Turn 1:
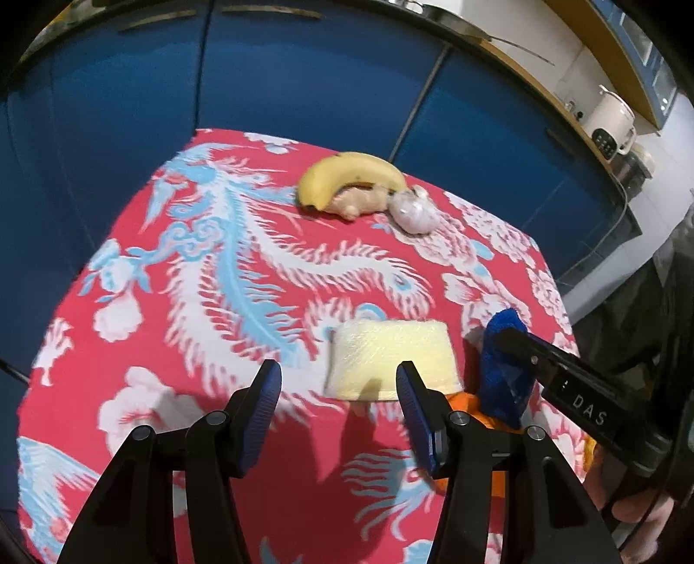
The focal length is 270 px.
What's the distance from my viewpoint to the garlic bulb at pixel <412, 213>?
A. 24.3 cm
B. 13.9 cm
A.
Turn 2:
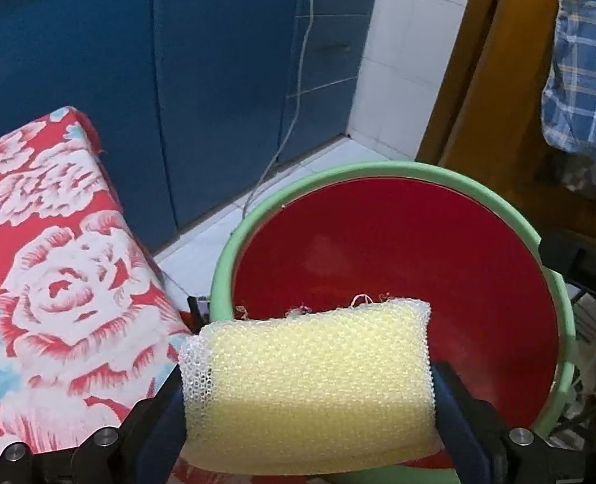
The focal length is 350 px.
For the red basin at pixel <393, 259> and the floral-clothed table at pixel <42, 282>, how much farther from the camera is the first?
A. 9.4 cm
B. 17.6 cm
B.
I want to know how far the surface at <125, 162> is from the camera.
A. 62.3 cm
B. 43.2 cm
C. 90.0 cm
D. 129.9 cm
A.
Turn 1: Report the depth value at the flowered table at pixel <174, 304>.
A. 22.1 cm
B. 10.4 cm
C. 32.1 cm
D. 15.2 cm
D.
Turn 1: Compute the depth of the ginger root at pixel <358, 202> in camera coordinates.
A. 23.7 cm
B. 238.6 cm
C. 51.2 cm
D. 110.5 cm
A.
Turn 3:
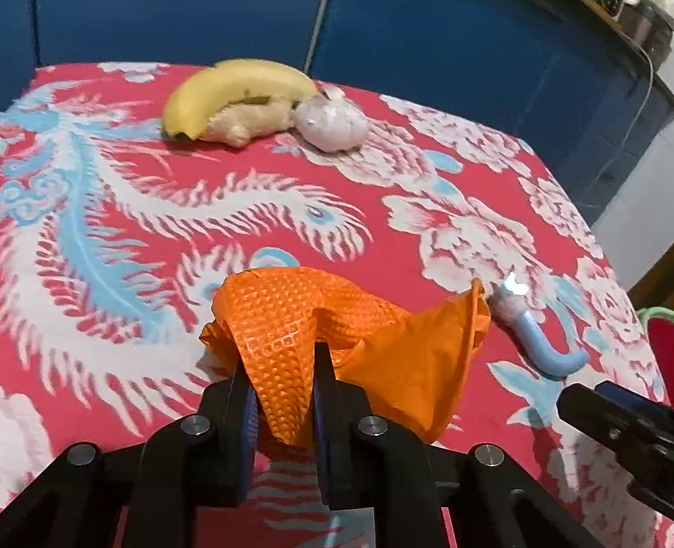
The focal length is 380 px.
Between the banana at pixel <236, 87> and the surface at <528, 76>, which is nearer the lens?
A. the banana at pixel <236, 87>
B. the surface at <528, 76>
A.
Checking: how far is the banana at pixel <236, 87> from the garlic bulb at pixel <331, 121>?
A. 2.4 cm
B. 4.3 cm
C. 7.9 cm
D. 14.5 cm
C.
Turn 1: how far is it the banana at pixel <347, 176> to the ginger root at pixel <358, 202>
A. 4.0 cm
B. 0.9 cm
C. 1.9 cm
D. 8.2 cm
A.
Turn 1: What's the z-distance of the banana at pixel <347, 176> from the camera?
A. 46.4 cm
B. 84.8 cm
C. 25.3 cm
C.
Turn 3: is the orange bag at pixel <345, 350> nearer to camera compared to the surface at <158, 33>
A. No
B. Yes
B.
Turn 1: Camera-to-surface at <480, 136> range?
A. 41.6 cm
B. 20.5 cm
A.
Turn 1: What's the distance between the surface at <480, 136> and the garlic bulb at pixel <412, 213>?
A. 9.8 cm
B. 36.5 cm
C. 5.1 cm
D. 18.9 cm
B.
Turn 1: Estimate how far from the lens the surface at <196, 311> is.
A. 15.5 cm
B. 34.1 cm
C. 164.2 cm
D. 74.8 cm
A.
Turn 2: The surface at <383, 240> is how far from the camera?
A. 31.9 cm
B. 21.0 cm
A.
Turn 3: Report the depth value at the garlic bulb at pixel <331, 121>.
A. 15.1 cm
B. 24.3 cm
B.
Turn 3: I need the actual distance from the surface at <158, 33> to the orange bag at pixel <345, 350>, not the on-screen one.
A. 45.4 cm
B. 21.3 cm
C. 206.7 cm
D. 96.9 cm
A.
